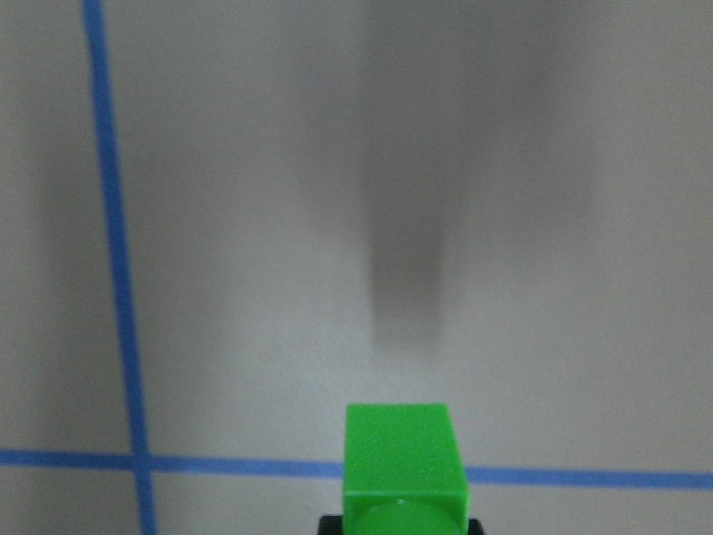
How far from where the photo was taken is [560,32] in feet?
0.754

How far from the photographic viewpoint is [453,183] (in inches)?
9.70

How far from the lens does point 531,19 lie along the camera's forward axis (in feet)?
0.752

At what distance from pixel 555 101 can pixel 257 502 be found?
259 mm

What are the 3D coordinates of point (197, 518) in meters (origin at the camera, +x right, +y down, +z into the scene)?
(-0.090, 0.143, 0.290)

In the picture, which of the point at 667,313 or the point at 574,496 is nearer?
the point at 667,313

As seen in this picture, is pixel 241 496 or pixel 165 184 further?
pixel 241 496

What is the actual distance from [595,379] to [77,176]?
0.280m

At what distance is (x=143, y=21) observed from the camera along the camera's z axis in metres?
0.236

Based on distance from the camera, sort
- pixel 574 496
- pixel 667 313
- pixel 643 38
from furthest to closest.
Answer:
pixel 574 496, pixel 667 313, pixel 643 38

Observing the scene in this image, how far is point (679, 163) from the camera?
24.0 centimetres

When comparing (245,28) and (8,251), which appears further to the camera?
(8,251)

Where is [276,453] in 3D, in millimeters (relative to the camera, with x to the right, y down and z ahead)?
(-44, 102, 280)

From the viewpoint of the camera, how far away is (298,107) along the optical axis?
0.793 ft

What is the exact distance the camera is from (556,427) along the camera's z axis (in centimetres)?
27.2

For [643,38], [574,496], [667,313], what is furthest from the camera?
[574,496]

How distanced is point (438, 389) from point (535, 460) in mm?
67

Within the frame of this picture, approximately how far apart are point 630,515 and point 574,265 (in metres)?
0.147

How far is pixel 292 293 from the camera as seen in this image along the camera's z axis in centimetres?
26.1

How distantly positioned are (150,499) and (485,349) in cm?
20.4

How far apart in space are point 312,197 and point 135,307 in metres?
0.109

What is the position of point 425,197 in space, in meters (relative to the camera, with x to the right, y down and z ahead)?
(0.032, -0.033, 0.248)

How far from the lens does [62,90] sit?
0.800 feet
